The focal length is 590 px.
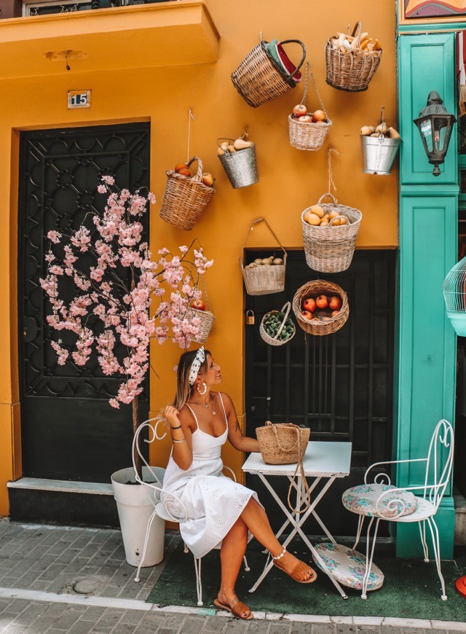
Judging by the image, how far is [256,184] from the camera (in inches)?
216

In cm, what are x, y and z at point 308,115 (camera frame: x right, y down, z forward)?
(64, -172, 504)

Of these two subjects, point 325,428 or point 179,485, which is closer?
point 179,485

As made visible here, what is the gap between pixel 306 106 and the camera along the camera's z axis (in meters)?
5.39

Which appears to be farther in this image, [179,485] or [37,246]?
[37,246]

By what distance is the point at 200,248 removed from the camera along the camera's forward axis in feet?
18.1

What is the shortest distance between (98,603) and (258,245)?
3.27m

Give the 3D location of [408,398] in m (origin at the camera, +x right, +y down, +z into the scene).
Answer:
(1.54, 0.71, 5.20)

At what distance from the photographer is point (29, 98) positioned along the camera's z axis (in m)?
5.95

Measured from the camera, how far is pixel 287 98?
540 centimetres

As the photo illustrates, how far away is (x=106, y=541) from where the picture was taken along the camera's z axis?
18.2 ft

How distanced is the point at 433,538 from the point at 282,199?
10.4 ft

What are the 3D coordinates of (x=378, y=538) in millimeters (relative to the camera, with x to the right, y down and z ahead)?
(1357, 2054, 5488)

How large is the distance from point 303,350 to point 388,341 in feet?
2.63

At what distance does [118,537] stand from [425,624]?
113 inches

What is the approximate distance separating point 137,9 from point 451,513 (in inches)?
200

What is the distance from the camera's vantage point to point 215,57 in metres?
5.47

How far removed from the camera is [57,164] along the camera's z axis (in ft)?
20.0

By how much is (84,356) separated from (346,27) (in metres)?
3.74

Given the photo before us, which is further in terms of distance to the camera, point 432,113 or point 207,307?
point 207,307

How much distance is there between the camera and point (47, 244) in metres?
6.16
